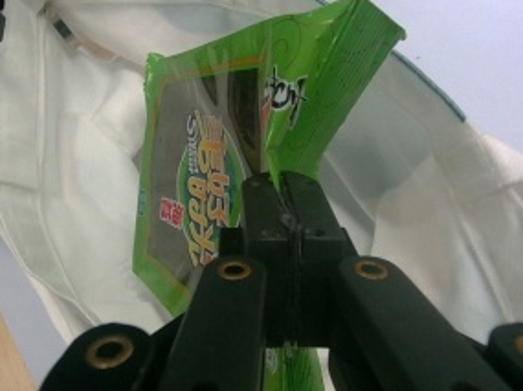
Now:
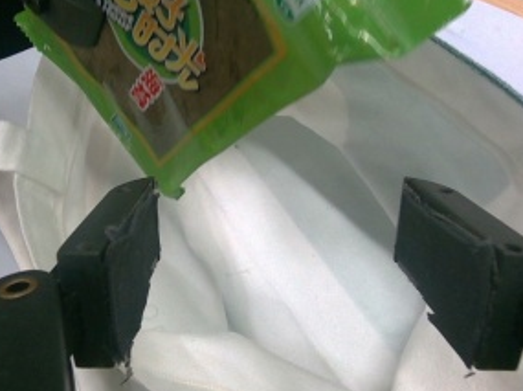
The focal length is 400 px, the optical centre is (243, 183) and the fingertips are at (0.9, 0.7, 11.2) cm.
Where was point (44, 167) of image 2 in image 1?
[17, 171]
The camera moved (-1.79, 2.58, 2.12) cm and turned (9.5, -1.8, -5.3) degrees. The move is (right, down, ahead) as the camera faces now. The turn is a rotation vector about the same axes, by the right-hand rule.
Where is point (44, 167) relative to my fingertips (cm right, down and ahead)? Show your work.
Match in image 1: (17, 171)
Lens distortion: small
With the camera's turn undone = (17, 171) rotated by (-9.5, 1.8, 5.3) degrees = (31, 217)
Disparity in y = 217 - 167 = 50 px
Pixels from centre = 217 - 183 = 34 px
Depth = (focal length * move down - pixels from centre * move ahead) / disparity = (400 * 2.58 - 34 * 2.12) / 50 = (1032 - 72.08) / 50 = 959.92 / 50 = 19.2 cm
Right of the camera = (x - centre x) * depth / focal length = (44 - 243) * 19.2 / 400 = -9.6 cm
Down from the camera = (y - centre y) * depth / focal length = (167 - 183) * 19.2 / 400 = -0.8 cm
From the fingertips = (right, down, depth) - fingertips = (-9.6, -0.8, 19.2) - (0.9, 0.7, 11.2) = (-10.5, -1.5, 8.0) cm
Between the fingers? no
